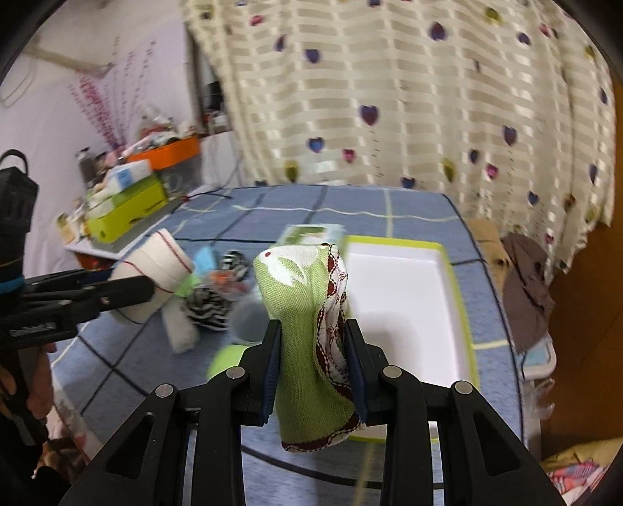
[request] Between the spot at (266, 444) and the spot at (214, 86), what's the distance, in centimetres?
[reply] roughly 103.3 centimetres
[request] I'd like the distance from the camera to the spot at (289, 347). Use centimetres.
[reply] It's about 11.0 centimetres away.
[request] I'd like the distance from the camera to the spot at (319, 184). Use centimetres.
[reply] Roughly 67.0 centimetres from the viewpoint.
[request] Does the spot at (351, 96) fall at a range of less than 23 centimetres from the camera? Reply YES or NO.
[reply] NO.
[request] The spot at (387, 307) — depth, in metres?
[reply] About 0.291 metres from the camera.
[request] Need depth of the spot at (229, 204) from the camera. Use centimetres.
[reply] Estimated at 62.8 centimetres.
